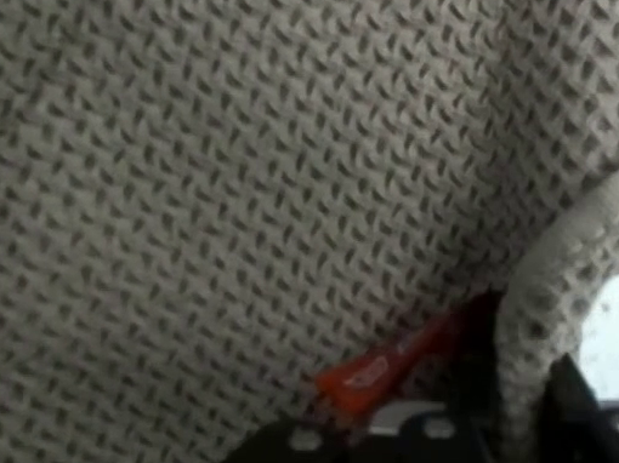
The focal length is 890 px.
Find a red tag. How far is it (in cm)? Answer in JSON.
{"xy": [358, 384], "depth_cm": 16.8}
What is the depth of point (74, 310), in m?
0.16
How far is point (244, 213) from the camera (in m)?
0.16
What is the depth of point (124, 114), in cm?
15.6
